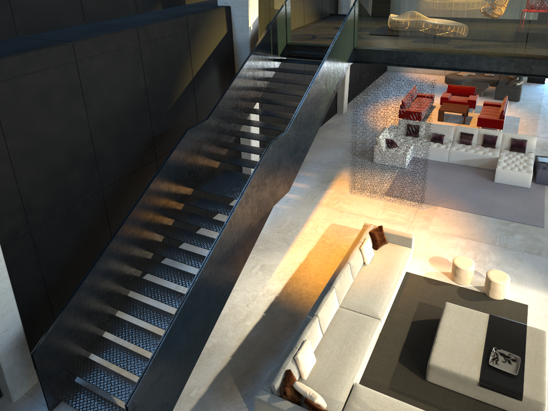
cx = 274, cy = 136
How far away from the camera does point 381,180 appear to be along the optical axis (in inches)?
510

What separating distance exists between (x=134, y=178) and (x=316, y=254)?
161 inches

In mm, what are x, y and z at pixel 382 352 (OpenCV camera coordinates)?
(1743, 3450, 7517)

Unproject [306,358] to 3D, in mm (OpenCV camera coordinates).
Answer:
(461, 3160, 6687)

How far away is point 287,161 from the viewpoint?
8.54 metres

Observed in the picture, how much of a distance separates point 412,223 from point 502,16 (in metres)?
17.2

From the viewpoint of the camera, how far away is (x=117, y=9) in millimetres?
9567

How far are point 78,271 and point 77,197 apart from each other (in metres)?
1.32

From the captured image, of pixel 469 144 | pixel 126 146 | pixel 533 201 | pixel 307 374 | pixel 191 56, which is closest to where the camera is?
pixel 307 374

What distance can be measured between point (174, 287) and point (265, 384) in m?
3.37

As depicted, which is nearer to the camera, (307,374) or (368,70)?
(307,374)

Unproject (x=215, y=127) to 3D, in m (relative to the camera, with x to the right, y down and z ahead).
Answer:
(-1.17, -0.19, 9.41)

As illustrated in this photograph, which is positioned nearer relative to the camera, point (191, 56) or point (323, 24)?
point (191, 56)

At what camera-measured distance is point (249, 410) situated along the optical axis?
21.9ft

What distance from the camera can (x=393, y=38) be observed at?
60.0 ft

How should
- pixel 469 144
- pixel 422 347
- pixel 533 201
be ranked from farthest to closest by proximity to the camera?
pixel 469 144, pixel 533 201, pixel 422 347

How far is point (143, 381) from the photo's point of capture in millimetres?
5780

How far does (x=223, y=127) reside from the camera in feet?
31.8

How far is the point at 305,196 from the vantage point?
12265mm

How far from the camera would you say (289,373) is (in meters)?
6.37

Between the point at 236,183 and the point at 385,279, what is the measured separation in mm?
3263

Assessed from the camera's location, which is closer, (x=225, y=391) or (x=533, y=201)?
(x=225, y=391)

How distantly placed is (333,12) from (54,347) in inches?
1075
